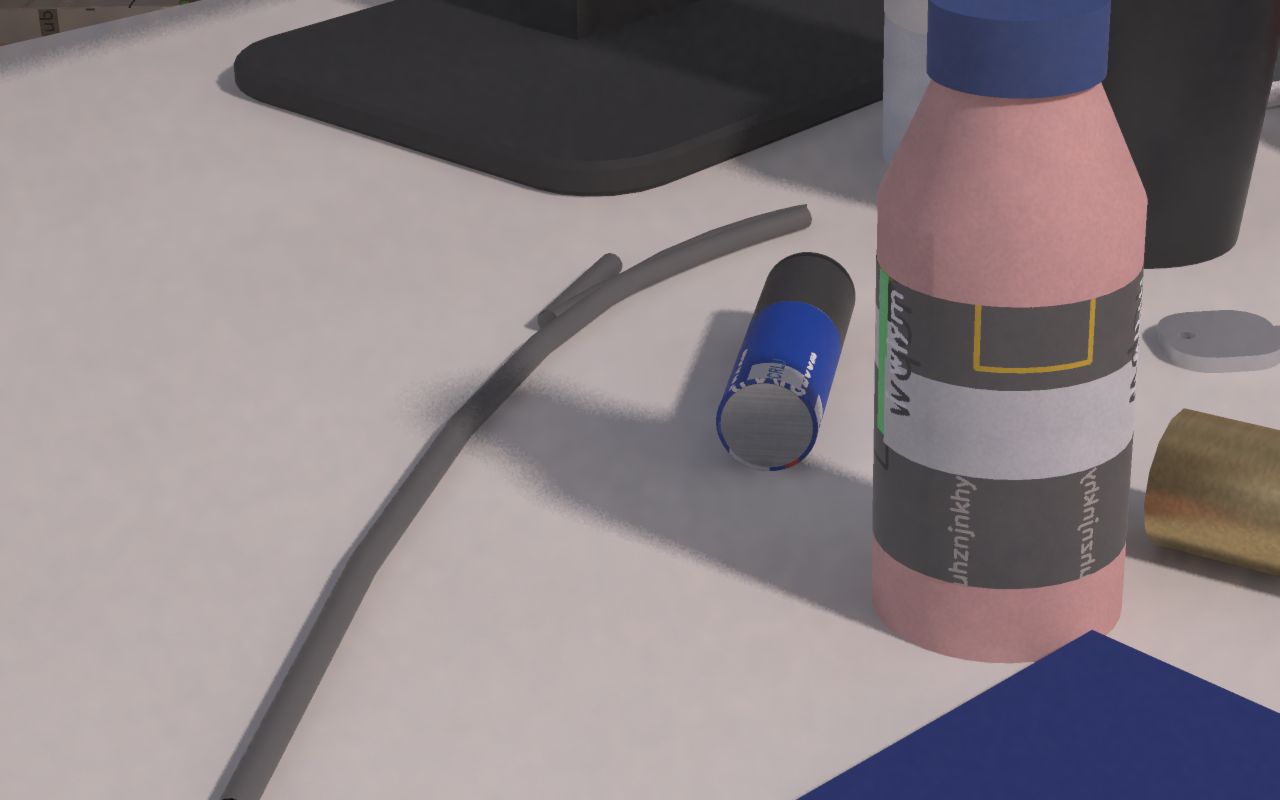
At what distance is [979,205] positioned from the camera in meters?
0.409

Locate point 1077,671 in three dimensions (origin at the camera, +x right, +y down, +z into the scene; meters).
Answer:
(0.075, 0.046, 0.425)

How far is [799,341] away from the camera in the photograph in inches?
20.52

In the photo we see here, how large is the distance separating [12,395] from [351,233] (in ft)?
0.379

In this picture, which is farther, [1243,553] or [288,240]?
[288,240]

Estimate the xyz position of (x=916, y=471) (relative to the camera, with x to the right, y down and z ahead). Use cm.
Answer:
(4.8, 1.2, 43.3)

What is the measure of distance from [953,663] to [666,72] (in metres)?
0.321

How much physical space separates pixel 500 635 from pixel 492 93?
28.9cm

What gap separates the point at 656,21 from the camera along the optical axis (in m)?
0.772

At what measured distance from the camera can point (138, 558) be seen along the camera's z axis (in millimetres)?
485

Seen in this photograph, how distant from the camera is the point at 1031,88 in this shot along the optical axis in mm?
405

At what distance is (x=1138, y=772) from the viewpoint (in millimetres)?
397

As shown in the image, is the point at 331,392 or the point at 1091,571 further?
the point at 331,392

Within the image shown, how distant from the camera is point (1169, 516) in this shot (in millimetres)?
464

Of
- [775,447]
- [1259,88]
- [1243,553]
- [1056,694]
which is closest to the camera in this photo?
[1056,694]

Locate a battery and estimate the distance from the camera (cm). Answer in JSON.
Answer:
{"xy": [787, 363], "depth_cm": 51.0}

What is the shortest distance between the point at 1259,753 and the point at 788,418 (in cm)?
13.6

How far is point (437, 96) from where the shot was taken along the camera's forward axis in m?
0.710
